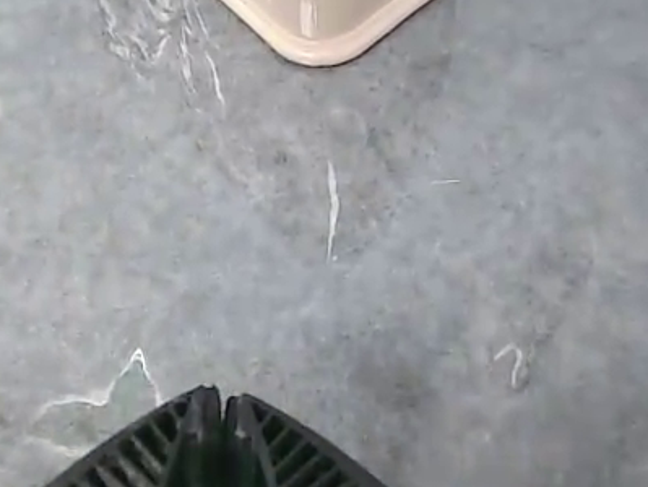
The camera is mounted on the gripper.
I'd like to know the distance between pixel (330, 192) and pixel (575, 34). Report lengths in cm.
8.4 centimetres.
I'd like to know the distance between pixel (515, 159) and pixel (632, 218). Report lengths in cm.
3.2 centimetres.
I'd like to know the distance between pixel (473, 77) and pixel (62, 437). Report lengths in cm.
14.7 centimetres.
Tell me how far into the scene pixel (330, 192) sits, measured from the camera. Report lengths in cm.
20.1 centimetres.
